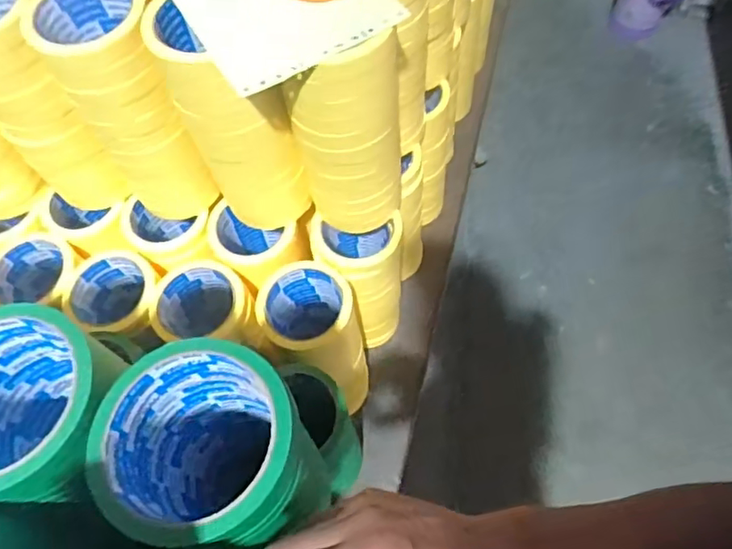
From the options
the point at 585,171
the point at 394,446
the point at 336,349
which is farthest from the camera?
the point at 585,171

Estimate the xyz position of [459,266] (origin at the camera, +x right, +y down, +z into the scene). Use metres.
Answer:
(0.254, -0.021, 1.581)

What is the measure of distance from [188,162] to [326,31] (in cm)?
21.6

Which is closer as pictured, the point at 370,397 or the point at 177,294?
the point at 177,294

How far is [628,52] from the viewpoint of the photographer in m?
1.664

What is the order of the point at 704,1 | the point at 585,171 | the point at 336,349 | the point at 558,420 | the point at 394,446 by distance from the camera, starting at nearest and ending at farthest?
the point at 336,349 → the point at 394,446 → the point at 558,420 → the point at 585,171 → the point at 704,1

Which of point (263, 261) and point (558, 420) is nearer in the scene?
point (263, 261)

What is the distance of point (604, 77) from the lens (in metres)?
1.659

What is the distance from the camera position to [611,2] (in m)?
1.832

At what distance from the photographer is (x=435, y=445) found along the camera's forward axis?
1390 mm

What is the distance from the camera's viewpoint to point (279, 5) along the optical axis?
44.4cm

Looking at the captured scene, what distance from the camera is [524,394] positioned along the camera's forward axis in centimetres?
153.5

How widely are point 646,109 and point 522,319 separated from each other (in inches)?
26.44

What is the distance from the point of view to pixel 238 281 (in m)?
0.597

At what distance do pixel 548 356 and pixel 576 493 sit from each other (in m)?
0.350

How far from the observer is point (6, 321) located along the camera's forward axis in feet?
1.005

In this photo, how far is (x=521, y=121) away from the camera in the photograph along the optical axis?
5.810ft

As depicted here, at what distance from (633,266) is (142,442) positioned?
150.9 centimetres

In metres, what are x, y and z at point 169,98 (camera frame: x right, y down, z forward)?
(-0.164, -0.147, 0.486)

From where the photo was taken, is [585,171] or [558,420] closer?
[558,420]

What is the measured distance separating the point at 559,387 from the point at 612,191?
0.570 meters

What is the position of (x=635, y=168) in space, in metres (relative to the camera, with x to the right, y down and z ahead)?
(0.741, -0.292, 1.600)

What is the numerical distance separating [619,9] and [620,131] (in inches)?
17.41
